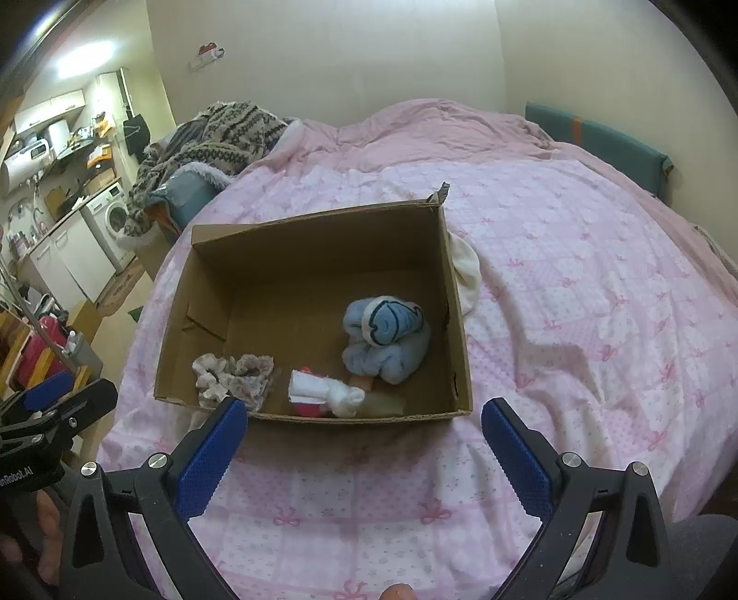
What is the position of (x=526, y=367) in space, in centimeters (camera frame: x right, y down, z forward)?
(17.9, 5.2, 28.0)

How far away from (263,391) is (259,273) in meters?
0.150

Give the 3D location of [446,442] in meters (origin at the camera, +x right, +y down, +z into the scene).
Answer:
(0.071, 0.109, 0.229)

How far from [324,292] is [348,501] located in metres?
0.235

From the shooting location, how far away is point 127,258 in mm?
2069

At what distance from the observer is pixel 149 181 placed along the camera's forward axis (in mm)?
683

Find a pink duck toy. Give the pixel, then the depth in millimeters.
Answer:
[307,408], 244 millimeters

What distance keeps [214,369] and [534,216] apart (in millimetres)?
611

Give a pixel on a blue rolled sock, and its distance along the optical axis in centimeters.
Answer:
(386,340), 25.4 centimeters

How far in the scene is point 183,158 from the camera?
0.562 metres

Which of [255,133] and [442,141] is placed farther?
[442,141]

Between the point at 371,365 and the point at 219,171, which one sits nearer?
the point at 371,365

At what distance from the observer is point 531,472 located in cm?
6.3

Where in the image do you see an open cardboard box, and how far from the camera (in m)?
(318, 221), 0.264 m

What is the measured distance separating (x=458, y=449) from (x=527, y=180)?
74.1 centimetres

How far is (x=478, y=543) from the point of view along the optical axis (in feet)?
0.508

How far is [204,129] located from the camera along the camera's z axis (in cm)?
76.6

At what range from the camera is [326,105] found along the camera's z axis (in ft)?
4.179

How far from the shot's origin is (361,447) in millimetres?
246

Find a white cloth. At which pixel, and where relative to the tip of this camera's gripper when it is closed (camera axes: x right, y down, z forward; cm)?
[466,273], offset (13.0, -9.9, 22.6)

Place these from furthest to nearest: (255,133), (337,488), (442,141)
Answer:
(442,141), (255,133), (337,488)
